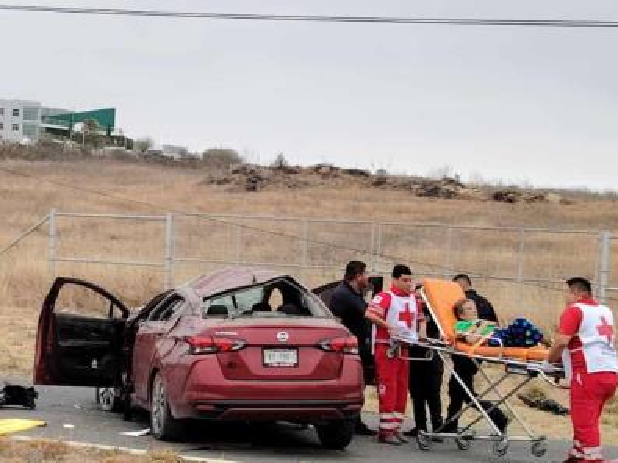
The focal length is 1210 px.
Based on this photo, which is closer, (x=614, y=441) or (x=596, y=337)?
(x=596, y=337)

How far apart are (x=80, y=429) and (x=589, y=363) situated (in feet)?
15.3

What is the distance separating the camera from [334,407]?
10414mm

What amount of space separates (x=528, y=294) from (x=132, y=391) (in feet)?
44.9

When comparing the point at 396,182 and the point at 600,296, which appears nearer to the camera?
the point at 600,296

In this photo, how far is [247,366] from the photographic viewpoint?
10288 mm

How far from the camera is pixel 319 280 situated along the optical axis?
28.2 m

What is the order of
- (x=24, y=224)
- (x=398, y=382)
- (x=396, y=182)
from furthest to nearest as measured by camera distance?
(x=396, y=182) → (x=24, y=224) → (x=398, y=382)

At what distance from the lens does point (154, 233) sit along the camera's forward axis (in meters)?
42.9

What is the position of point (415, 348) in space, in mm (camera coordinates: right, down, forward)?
(1056, 1162, 12131)

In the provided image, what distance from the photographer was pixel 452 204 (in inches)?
2259

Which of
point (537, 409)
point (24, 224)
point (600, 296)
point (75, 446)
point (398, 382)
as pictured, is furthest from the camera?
point (24, 224)

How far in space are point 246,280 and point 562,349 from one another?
2.81m

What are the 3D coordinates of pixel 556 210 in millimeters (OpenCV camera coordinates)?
(11445, -970, 57220)

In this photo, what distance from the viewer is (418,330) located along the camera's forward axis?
11948 mm

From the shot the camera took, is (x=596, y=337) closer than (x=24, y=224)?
Yes

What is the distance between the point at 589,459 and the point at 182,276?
1814 cm

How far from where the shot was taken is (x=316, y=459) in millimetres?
10463

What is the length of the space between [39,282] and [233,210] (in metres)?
26.2

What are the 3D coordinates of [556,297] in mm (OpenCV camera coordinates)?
(4765, 1290, 23781)

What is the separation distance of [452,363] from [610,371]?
191 centimetres

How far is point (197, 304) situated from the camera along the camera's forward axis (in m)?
10.8

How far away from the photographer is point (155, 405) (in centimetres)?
1097
